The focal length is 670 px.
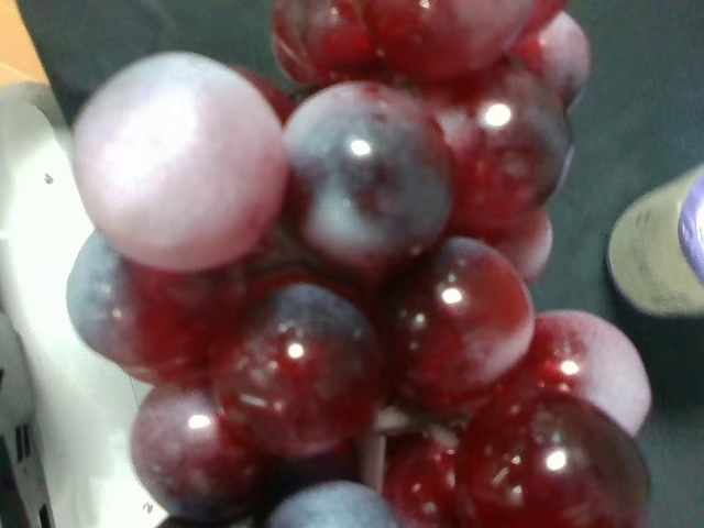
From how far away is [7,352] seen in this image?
46.1 cm

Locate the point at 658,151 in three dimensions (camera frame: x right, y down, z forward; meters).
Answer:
(0.175, -0.065, 0.389)

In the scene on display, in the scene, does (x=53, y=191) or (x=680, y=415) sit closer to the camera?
(x=680, y=415)

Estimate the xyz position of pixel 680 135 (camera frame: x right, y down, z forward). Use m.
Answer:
(0.187, -0.074, 0.388)

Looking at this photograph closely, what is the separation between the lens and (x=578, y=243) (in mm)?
390

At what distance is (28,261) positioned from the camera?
0.520 metres

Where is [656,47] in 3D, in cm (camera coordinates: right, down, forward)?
(17.6, -12.7, 39.6)

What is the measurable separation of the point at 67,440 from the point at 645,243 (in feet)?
1.415

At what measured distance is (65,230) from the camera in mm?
502

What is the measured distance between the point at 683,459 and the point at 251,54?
339 millimetres

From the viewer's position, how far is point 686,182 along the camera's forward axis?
0.272m

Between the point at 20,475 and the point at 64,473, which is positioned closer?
the point at 20,475

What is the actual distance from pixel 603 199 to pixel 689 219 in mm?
137

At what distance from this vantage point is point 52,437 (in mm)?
513

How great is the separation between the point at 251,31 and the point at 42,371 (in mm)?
307

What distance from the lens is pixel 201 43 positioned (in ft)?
1.307

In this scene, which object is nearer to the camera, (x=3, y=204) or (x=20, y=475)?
(x=20, y=475)

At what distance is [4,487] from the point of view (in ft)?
1.312

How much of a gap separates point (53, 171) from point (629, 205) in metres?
0.405

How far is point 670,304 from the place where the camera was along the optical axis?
32.0 centimetres

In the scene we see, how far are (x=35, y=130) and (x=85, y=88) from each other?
136 millimetres
